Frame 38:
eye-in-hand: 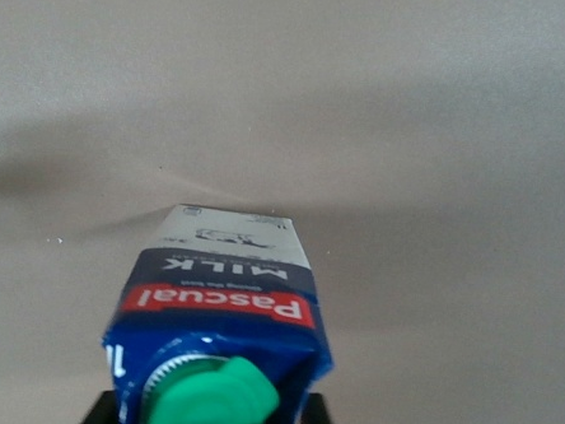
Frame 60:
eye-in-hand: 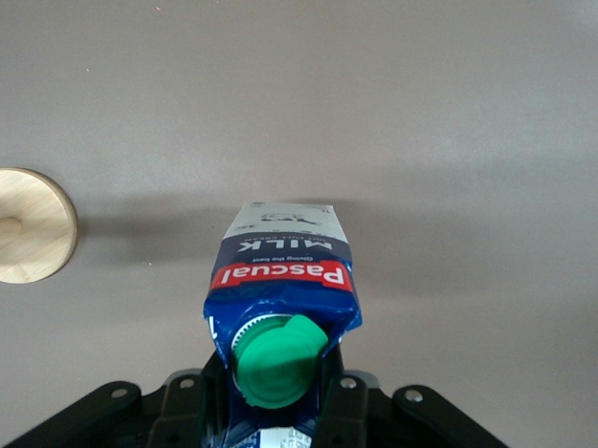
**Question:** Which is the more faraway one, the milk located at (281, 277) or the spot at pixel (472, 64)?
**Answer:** The farther one is the spot at pixel (472, 64).

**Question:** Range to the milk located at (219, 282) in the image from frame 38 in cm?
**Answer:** I'd estimate 16.1 cm.

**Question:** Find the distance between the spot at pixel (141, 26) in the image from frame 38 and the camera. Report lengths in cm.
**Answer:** Around 28.8 cm.

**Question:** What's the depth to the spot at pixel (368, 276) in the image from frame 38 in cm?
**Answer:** Estimated at 32.8 cm.

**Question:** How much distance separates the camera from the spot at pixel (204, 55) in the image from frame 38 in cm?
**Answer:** Around 29.4 cm.

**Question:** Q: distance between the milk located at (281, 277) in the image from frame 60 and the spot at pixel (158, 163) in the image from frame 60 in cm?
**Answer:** Around 30.1 cm.

